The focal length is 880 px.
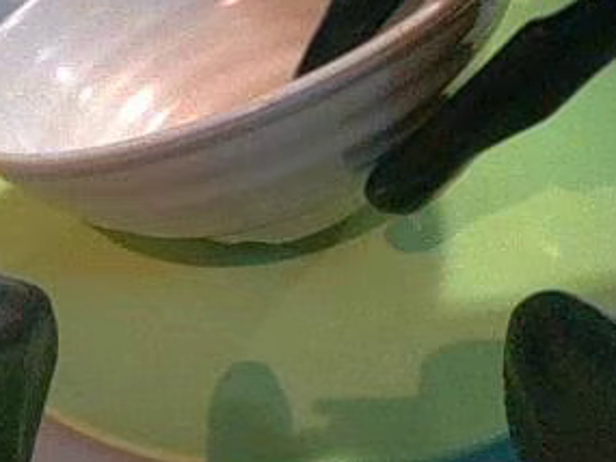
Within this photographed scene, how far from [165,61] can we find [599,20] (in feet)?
0.458

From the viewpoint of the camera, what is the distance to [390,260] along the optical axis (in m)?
0.239

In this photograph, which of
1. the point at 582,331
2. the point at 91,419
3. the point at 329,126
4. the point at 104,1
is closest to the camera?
the point at 582,331

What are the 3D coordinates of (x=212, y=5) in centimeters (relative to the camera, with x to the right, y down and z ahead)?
(-3.1, -7.2, 28.1)

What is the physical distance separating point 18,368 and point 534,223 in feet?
0.579

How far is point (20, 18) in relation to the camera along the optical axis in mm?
262

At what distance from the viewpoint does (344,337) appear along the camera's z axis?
22.4 cm

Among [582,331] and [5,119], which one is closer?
[582,331]

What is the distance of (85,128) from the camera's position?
25.9 centimetres

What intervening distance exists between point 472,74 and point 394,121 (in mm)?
19

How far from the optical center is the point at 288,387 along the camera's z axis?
8.54 inches

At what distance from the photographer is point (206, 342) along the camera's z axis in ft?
0.756

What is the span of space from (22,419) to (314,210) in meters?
0.125

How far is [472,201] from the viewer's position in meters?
0.247

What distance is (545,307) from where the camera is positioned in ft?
0.324

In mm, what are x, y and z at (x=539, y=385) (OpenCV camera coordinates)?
(25, 17, 98)

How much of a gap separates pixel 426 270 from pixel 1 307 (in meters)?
0.160

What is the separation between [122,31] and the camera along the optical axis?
27.6cm

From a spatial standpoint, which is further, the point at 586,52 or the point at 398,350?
the point at 398,350

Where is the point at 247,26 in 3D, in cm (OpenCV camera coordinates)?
(-1.9, -6.4, 28.0)

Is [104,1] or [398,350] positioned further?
[104,1]

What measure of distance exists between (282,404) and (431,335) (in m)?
0.040

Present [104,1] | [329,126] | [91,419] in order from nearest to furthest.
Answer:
[329,126] → [91,419] → [104,1]
